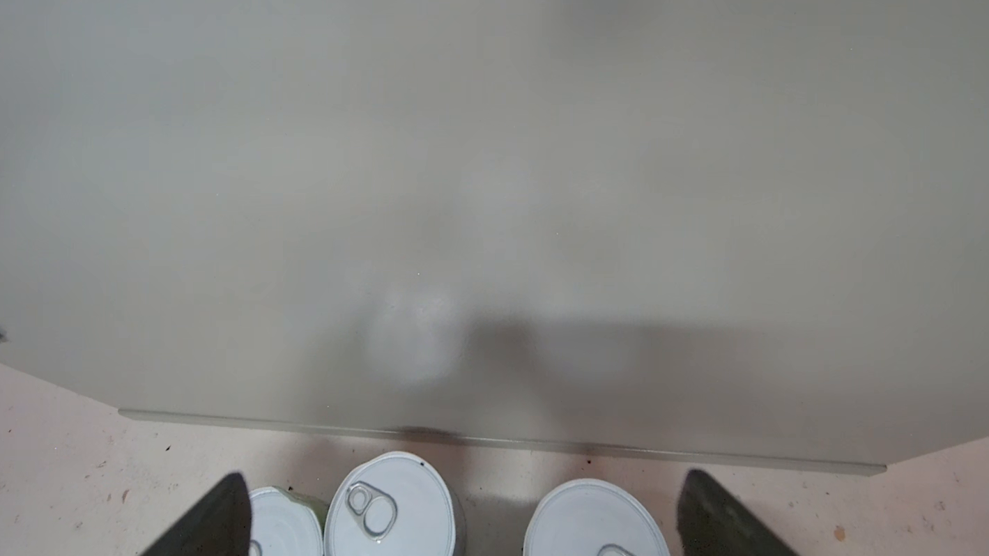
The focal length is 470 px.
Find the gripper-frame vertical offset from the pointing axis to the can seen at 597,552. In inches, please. down by 6.5
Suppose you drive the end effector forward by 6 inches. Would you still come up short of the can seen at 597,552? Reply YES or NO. NO
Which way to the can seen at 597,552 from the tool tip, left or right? right
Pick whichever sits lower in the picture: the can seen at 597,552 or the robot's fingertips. the can seen at 597,552
